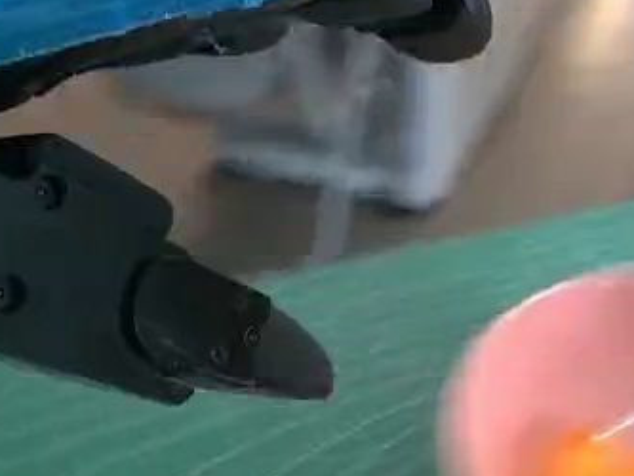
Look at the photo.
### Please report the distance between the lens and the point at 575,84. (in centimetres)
182

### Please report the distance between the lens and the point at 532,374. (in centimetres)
33

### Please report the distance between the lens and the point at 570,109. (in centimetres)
173

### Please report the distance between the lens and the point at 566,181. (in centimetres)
150

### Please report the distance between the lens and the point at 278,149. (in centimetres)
164

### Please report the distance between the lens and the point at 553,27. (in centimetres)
205

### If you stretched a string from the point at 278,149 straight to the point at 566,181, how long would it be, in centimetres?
61

